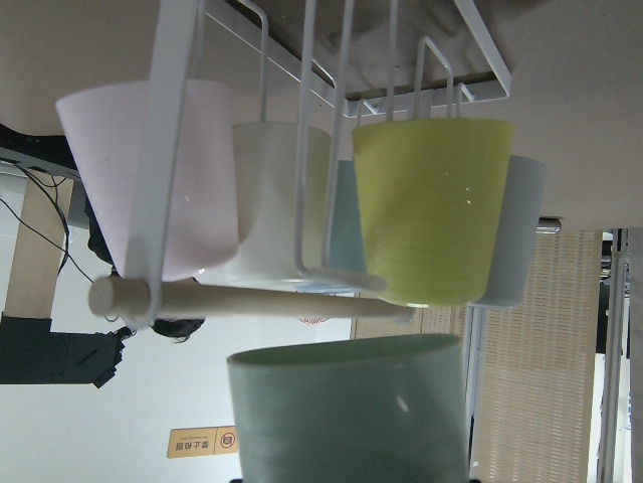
In this image, the depth of the surface at x=75, y=86 is roughly forty-two centimetres.
In this image, the depth of the surface at x=572, y=256 is roughly one hundred thirty-eight centimetres.
In this image, the depth of the surface at x=168, y=83 is roughly seventeen centimetres.
In this image, the depth of the surface at x=519, y=403 is roughly one hundred thirty-eight centimetres.
In this image, the depth of the surface at x=299, y=204 is roughly eighteen centimetres.
In this image, the depth of the surface at x=628, y=158 is roughly forty-five centimetres.
From the lens, the surface at x=296, y=42 is about thirty-one centimetres away.
The actual distance between the surface at x=168, y=83 and the surface at x=296, y=42 is close to seventeen centimetres.
